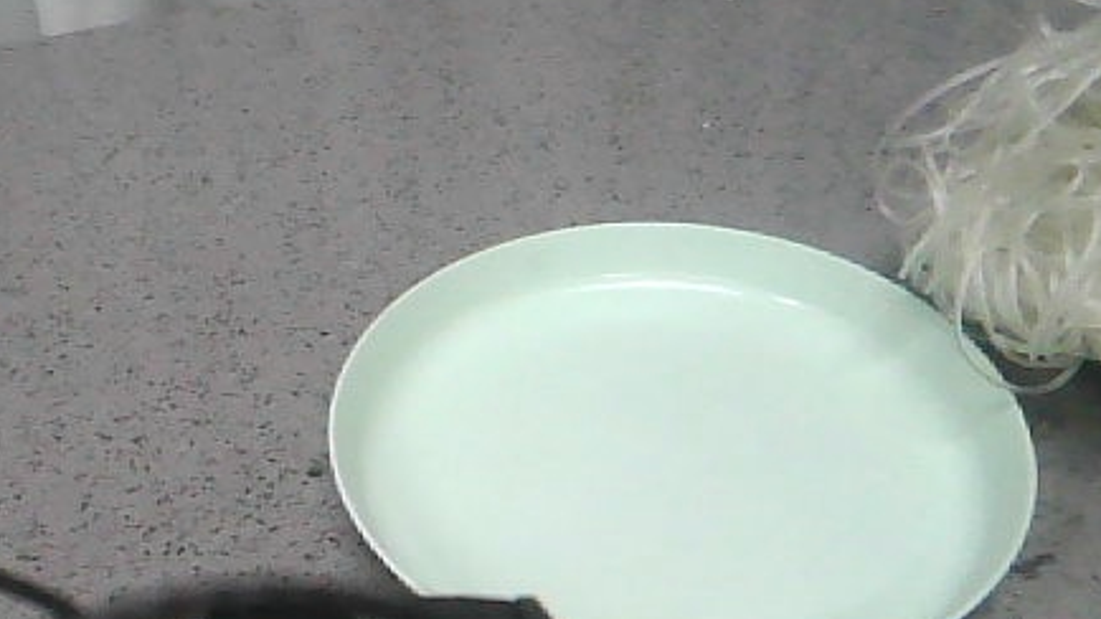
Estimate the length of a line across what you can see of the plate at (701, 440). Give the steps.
Real size ≈ 18.0 cm
Edges: (381, 313), (989, 588)
Apparent size = √((989 - 381)² + (588 - 313)²) = 667 px
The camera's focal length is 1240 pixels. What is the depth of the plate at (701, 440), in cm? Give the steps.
Distance from the camera = focal length · real size / apparent size = 1240 · 18.0 / 667 = 33.5 cm
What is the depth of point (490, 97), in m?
0.525
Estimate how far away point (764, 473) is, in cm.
34.0
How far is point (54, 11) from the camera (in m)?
0.599
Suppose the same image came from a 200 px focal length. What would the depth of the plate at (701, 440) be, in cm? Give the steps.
Distance from the camera = focal length · real size / apparent size = 200 · 18.0 / 667 = 5.4 cm
